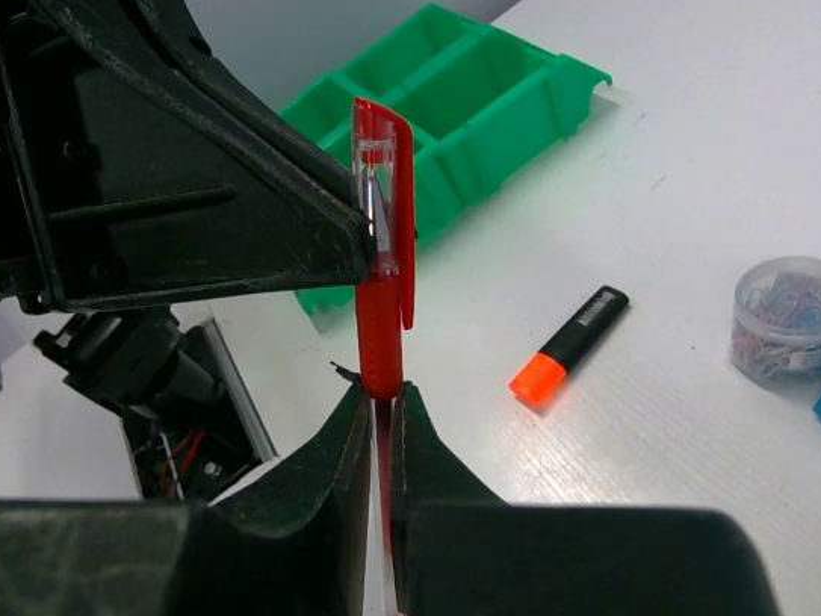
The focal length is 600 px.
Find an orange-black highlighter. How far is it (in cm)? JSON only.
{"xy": [551, 365], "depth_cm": 40.5}
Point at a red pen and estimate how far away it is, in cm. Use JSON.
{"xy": [383, 136], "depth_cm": 12.4}
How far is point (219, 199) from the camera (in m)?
0.135
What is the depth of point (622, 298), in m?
0.418
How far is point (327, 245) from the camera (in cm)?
12.9
